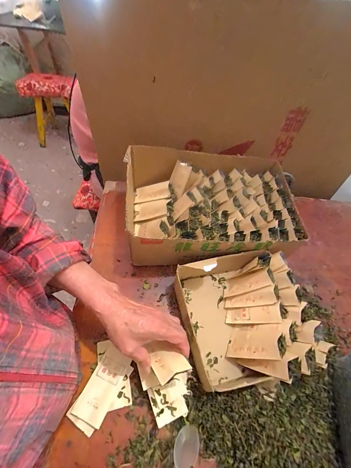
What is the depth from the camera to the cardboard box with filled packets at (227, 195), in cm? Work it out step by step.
Edges: (125, 202), (293, 196)
True size parallel to the image plane: about 41.7 cm
Apparent size = sqrt((293 - 125)^2 + (202 - 196)^2) = 168 px
Focal length: about 220 px
Distance = focal length * true size / apparent size = 220 * 41.7 / 168 = 54.6 cm
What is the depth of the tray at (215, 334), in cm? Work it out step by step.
Edges: (231, 254), (231, 390)
True size parallel to the image plane: about 26.5 cm
Apparent size = 390 - 254 = 136 px
Distance = focal length * true size / apparent size = 220 * 26.5 / 136 = 42.9 cm
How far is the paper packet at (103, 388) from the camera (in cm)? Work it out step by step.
Edges: (118, 350), (81, 430)
True size parallel to the image plane: about 15.2 cm
Apparent size = sqrt((118 - 81)^2 + (430 - 350)^2) = 88 px
Distance = focal length * true size / apparent size = 220 * 15.2 / 88 = 38.0 cm
